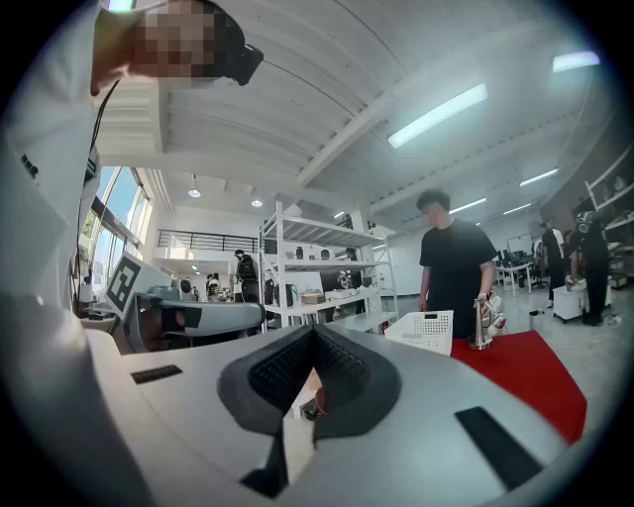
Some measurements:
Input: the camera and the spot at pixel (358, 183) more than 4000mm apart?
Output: No
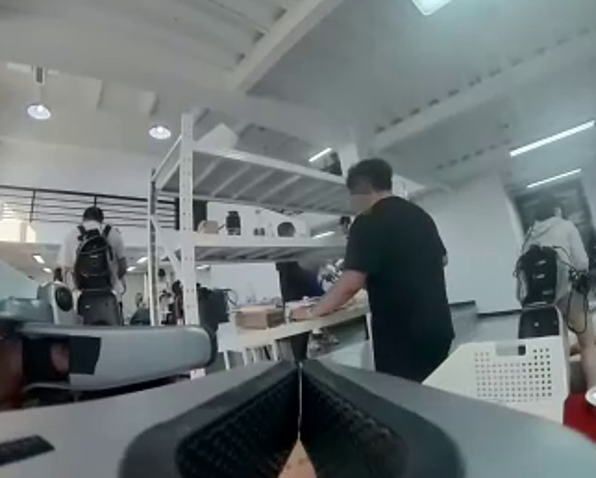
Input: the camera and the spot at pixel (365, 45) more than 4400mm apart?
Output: No
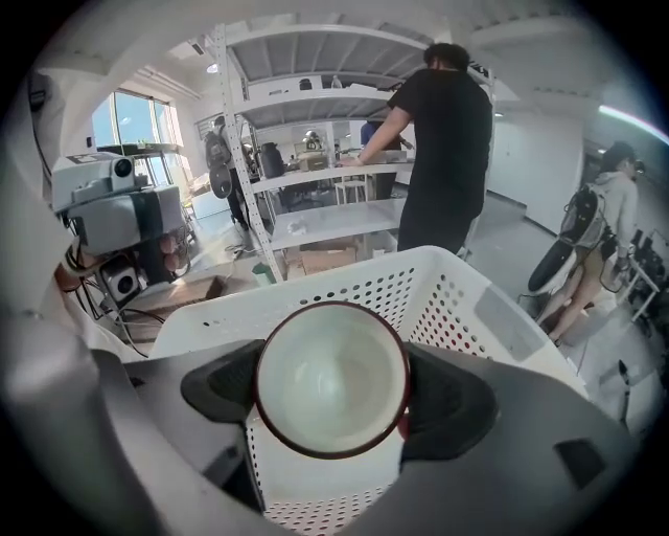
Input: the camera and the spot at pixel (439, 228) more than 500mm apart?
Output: Yes
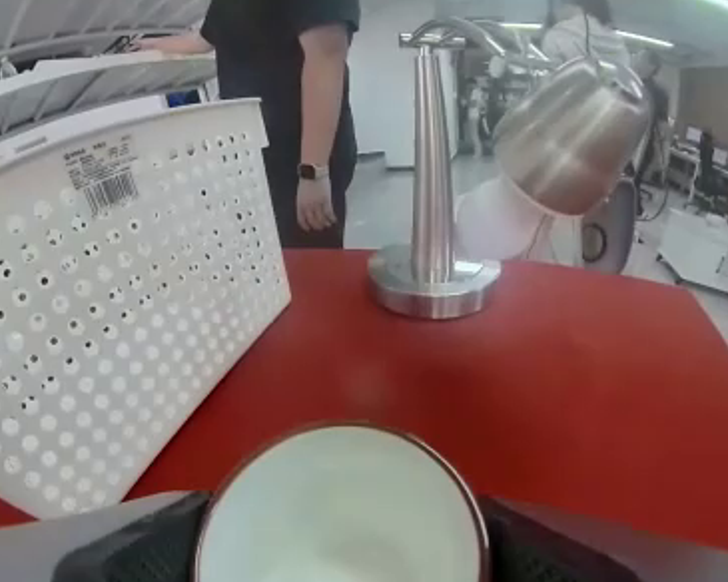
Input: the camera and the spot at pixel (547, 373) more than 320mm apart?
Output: No
